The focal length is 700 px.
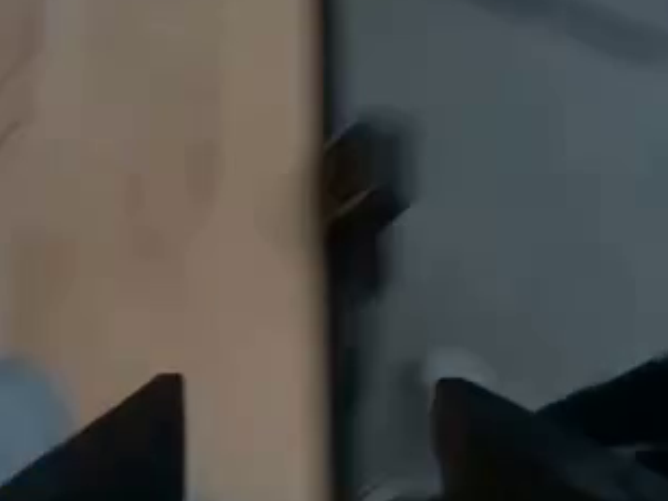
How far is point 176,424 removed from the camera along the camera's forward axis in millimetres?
89

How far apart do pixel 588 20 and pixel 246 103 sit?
6.269ft

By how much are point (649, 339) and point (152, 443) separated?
1.857 metres

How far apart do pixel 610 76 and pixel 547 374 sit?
91.4 cm

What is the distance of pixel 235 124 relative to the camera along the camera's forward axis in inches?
14.59

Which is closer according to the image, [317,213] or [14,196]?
[14,196]

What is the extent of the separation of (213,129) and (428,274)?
1.146 meters

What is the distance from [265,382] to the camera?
0.330 metres

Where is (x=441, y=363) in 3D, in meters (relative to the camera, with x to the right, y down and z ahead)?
(0.209, 0.226, 1.418)

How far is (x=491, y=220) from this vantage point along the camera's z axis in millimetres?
1615

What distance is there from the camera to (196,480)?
29.7cm

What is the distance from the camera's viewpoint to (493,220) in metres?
1.619

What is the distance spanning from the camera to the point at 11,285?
0.285 meters

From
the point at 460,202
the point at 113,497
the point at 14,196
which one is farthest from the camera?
the point at 460,202

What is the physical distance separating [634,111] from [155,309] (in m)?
1.966

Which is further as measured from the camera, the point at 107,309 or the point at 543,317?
the point at 543,317

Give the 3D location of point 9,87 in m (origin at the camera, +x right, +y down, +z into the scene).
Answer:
(-0.150, -0.075, 0.314)

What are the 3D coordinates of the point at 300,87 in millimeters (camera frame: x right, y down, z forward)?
(-20, -91, 402)

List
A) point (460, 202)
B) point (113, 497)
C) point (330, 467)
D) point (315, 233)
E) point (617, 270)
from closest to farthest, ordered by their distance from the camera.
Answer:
point (113, 497) < point (330, 467) < point (315, 233) < point (460, 202) < point (617, 270)

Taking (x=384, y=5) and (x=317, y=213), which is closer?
(x=317, y=213)

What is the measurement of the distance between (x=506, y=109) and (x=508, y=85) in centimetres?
7.4

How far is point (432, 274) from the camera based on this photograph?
1.482m

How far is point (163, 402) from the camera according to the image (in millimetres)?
92
